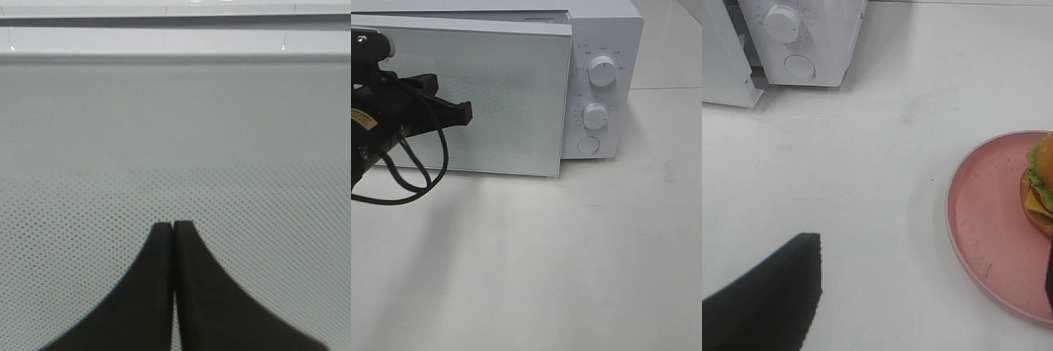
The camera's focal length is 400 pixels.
Test item: indicate whether the pink plate @ 992,229 is located left or right of the gripper. Return JSON.
=> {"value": "right"}
How far ahead of your fingertips is the pink plate @ 992,229, counting only the way the gripper faces (centimetres)? Round it. Return JSON.
=> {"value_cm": 24}
